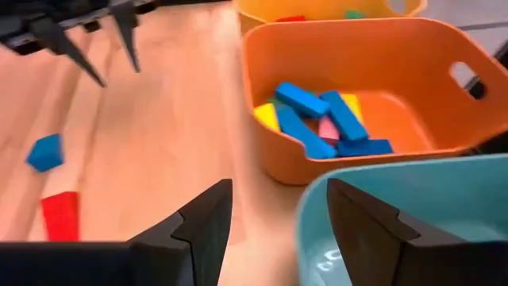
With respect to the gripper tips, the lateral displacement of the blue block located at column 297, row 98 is 45 millimetres to the right.
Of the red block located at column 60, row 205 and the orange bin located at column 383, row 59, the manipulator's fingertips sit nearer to the red block.
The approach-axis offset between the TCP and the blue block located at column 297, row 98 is 257 millimetres.
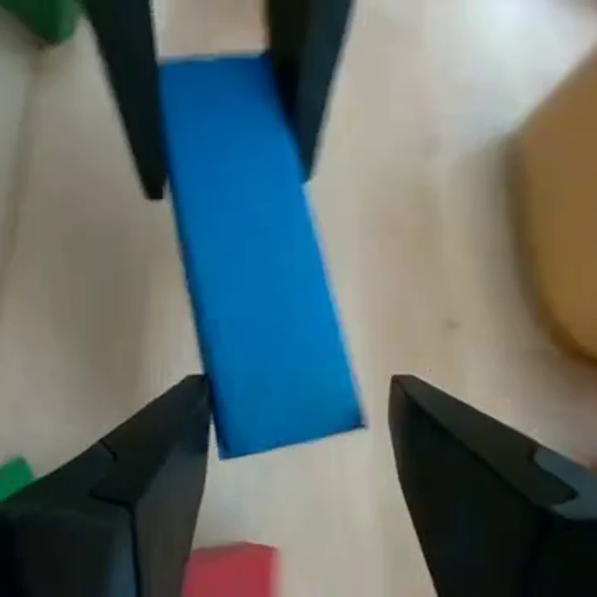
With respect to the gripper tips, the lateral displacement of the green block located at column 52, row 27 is 87 millimetres to the left.
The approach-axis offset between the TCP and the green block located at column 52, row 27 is 135 millimetres.
